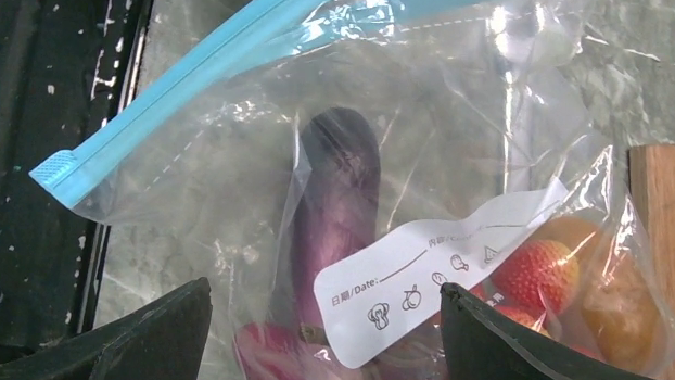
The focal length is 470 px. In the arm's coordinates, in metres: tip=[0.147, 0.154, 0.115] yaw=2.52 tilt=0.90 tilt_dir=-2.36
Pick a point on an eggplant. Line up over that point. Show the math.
Eggplant: at (335, 215)
Where the gripper would land: (316, 291)
Error right in the image ≈ 0.015 m
Error up in the image ≈ 0.028 m
Image right, in the arm's axes = (cos(yaw), sin(yaw)) = (cos(2.52), sin(2.52)) = (-0.813, 0.582)
Image up, in the arm's axes = (-sin(yaw), cos(yaw)) = (-0.582, -0.813)
Move = error right × image right + error up × image up = 0.015 × (-0.813, 0.582) + 0.028 × (-0.582, -0.813) = (-0.028, -0.014) m
Target = tip + move = (0.147, 0.154) + (-0.028, -0.014) = (0.119, 0.140) m
Length of the move = √((-0.028)² + (-0.014)²) = 0.031 m
Lined up to begin with (within 0.02 m)? 0.031 ≥ 0.02, so no
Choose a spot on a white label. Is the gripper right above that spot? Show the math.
White label: at (377, 289)
Where the gripper would land: (316, 291)
Error right in the image ≈ 0.024 m
Error up in the image ≈ 0.000 m
Image right, in the arm's axes = (cos(yaw), sin(yaw)) = (cos(2.52), sin(2.52)) = (-0.813, 0.582)
Image up, in the arm's axes = (-sin(yaw), cos(yaw)) = (-0.582, -0.813)
Move = error right × image right + error up × image up = 0.024 × (-0.813, 0.582) + 0.000 × (-0.582, -0.813) = (-0.020, 0.014) m
Target = tip + move = (0.147, 0.154) + (-0.020, 0.014) = (0.127, 0.168) m
Length of the move = √((-0.020)² + 0.014²) = 0.024 m
Lined up (within 0.02 m)? 0.024 ≥ 0.02, so no
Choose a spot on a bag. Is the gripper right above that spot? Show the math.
Bag: at (313, 184)
Where the gripper would land: (316, 291)
Error right in the image ≈ 0.007 m
Error up in the image ≈ 0.043 m
Image right, in the arm's axes = (cos(yaw), sin(yaw)) = (cos(2.52), sin(2.52)) = (-0.813, 0.582)
Image up, in the arm's axes = (-sin(yaw), cos(yaw)) = (-0.582, -0.813)
Move = error right × image right + error up × image up = 0.007 × (-0.813, 0.582) + 0.043 × (-0.582, -0.813) = (-0.031, -0.031) m
Target = tip + move = (0.147, 0.154) + (-0.031, -0.031) = (0.116, 0.123) m
Length of the move = √((-0.031)² + (-0.031)²) = 0.044 m
Lined up (within 0.02 m)? 0.044 ≥ 0.02, so no
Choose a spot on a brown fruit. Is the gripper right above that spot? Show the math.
Brown fruit: at (620, 313)
Where the gripper would land: (316, 291)
Error right in the image ≈ 0.144 m
Error up in the image ≈ -0.015 m
Image right, in the arm's axes = (cos(yaw), sin(yaw)) = (cos(2.52), sin(2.52)) = (-0.813, 0.582)
Image up, in the arm's axes = (-sin(yaw), cos(yaw)) = (-0.582, -0.813)
Move = error right × image right + error up × image up = 0.144 × (-0.813, 0.582) + (-0.015) × (-0.582, -0.813) = (-0.108, 0.096) m
Target = tip + move = (0.147, 0.154) + (-0.108, 0.096) = (0.039, 0.250) m
Length of the move = √((-0.108)² + 0.096²) = 0.144 m
Lined up (within 0.02 m)? 0.144 ≥ 0.02, so no
